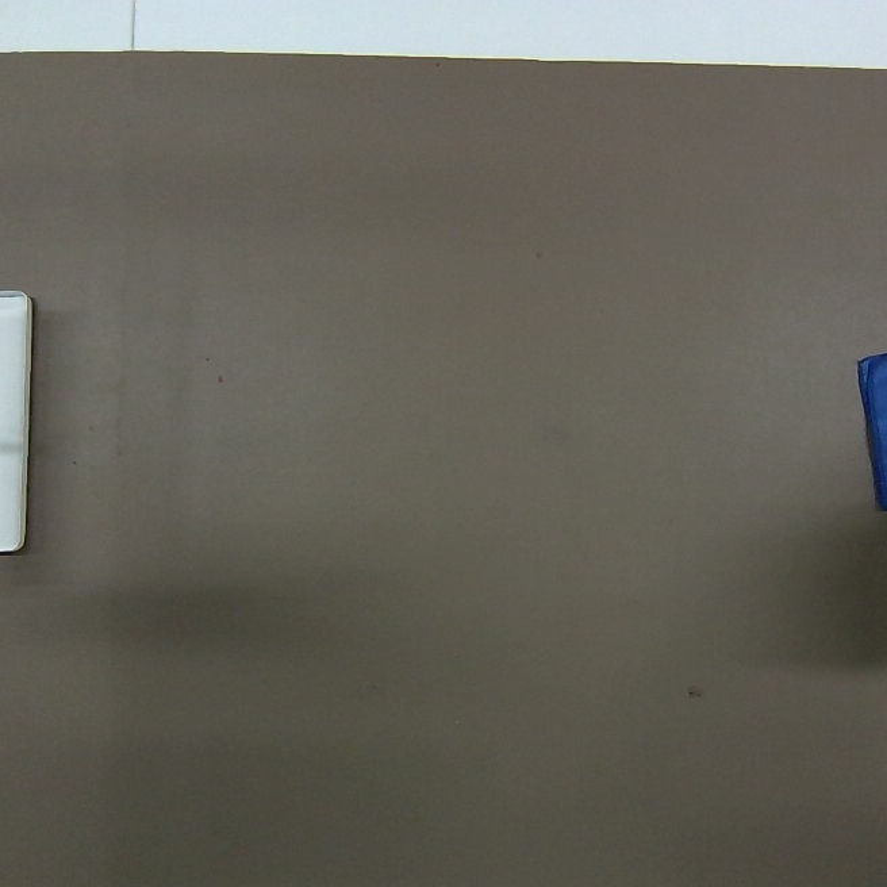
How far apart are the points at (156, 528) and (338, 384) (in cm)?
21.1
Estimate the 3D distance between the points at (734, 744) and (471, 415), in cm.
38.6
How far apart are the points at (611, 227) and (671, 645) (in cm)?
39.6
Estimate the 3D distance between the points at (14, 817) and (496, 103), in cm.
78.9
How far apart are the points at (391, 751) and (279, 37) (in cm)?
68.4
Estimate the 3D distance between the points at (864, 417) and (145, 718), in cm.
71.1
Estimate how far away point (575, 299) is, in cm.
86.6
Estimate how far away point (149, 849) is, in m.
0.81
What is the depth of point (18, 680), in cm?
83.0
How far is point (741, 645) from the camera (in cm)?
84.1
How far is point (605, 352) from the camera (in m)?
0.86
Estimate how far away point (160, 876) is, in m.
0.82
